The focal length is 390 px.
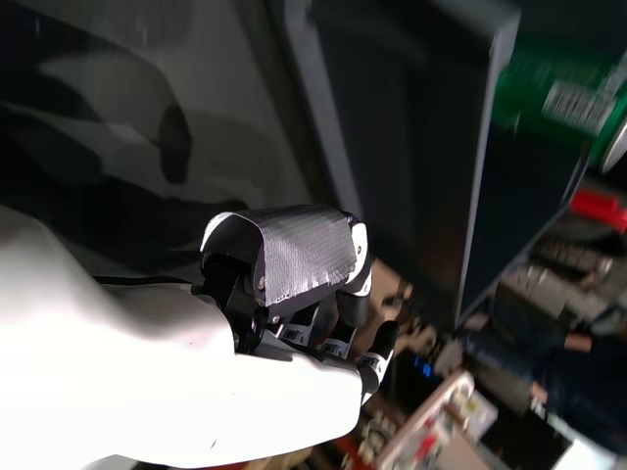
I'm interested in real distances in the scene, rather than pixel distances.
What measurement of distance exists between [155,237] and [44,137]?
0.237ft

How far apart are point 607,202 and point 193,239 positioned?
3.498 ft

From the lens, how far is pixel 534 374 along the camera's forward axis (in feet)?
6.301

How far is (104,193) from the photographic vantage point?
17.3cm

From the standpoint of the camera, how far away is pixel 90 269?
190 millimetres

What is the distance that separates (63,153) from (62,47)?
40mm

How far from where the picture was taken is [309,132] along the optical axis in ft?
0.790

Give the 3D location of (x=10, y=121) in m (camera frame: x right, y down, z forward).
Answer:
(-0.110, -0.041, 0.136)

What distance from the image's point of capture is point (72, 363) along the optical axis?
65mm

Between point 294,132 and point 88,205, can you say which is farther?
point 294,132

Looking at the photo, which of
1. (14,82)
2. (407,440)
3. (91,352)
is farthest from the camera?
(407,440)

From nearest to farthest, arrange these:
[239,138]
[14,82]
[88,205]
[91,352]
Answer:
1. [91,352]
2. [14,82]
3. [88,205]
4. [239,138]

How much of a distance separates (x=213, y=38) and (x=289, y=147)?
0.080 metres

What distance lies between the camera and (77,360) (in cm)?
6.6

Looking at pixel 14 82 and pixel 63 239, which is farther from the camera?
pixel 63 239

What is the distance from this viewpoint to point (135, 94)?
0.160 meters

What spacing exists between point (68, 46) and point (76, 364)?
124mm

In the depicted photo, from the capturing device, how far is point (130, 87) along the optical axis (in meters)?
0.157

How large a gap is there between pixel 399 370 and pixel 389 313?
0.781m

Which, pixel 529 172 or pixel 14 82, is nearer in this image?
pixel 14 82

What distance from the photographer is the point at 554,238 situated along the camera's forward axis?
1.054m

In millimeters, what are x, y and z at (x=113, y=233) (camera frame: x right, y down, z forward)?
(-99, -2, 187)

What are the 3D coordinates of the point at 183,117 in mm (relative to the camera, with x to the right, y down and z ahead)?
(-62, -56, 179)
